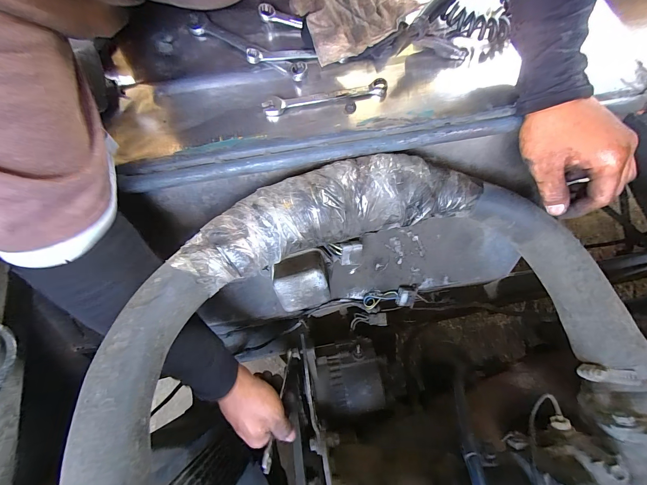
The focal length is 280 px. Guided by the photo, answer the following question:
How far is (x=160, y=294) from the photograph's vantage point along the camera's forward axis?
0.239 metres

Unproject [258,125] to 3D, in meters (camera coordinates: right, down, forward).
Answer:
(-0.075, -0.135, 0.327)

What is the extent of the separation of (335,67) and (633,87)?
0.346m

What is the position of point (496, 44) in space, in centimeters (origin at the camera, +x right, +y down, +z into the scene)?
(22.2, -25.5, 36.4)

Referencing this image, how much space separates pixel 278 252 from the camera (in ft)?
0.964

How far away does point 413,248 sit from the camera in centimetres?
41.8

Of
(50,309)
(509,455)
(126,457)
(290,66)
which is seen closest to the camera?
(126,457)

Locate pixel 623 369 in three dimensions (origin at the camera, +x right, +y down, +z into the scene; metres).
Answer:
(0.288, 0.122, 0.272)

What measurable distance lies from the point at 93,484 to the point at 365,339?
0.365 m

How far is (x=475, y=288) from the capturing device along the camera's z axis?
0.653 m

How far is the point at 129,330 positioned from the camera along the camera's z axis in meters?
0.217

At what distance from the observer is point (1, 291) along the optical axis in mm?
270

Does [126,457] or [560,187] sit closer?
[126,457]

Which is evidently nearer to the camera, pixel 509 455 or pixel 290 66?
pixel 509 455

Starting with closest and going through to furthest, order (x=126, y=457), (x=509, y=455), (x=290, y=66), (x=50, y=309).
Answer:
(x=126, y=457)
(x=509, y=455)
(x=290, y=66)
(x=50, y=309)

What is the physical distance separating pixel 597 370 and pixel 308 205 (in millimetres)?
327

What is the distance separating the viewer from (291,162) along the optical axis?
310 mm

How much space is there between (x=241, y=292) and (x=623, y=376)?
1.449ft

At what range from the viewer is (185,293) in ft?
0.821

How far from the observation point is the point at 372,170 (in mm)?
297

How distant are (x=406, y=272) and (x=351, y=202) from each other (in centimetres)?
19.3

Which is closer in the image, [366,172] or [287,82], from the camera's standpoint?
[366,172]

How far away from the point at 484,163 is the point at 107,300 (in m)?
0.442
